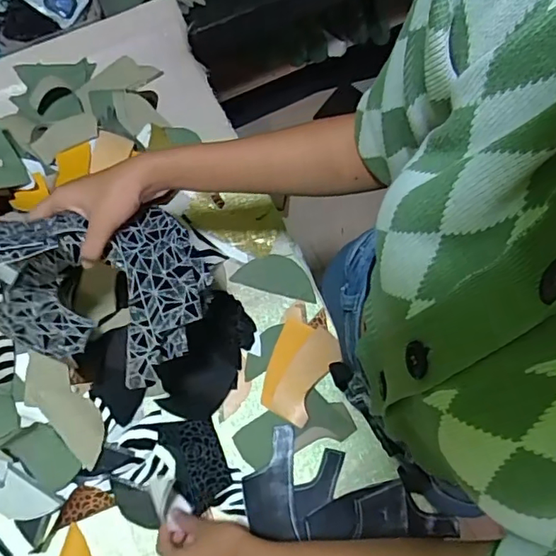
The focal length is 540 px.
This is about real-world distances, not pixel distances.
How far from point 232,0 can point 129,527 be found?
86.8cm

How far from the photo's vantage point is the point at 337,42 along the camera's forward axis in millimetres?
1376

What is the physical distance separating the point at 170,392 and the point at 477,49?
50.8 centimetres

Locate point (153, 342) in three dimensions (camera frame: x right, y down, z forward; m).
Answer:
(-0.112, 0.058, 0.479)

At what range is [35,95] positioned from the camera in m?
0.76

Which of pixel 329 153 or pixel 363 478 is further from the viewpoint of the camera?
pixel 363 478

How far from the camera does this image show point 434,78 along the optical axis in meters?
0.29

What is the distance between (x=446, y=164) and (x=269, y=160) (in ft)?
0.70

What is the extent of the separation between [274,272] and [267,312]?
5.4 centimetres

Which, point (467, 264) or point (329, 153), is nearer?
point (467, 264)

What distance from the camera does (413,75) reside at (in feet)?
1.05

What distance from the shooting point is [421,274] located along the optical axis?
0.999ft

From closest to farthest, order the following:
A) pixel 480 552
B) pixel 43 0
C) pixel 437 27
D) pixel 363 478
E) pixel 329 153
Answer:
1. pixel 437 27
2. pixel 480 552
3. pixel 329 153
4. pixel 363 478
5. pixel 43 0

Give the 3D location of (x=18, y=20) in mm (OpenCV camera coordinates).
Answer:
(-443, -438, 912)

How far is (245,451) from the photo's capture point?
0.64m

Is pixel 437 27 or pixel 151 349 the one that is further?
pixel 151 349

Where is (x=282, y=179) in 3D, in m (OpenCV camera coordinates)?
(0.004, -0.091, 0.491)

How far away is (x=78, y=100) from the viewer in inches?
31.20

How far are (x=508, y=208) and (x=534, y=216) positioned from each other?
1.2 centimetres

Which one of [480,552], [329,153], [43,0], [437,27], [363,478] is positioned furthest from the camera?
[43,0]

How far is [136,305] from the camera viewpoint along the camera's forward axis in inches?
18.96

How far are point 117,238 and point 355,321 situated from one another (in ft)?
0.76

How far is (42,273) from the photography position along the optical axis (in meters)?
0.49
